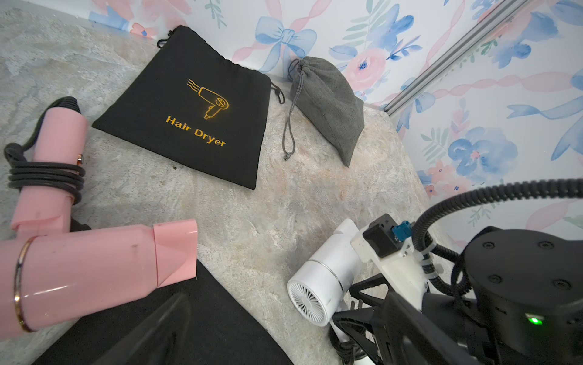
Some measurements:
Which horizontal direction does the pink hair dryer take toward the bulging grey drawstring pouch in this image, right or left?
right
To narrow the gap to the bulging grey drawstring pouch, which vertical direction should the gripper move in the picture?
up
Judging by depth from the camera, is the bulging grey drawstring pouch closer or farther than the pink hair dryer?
farther
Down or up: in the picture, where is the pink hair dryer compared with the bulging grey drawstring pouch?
down
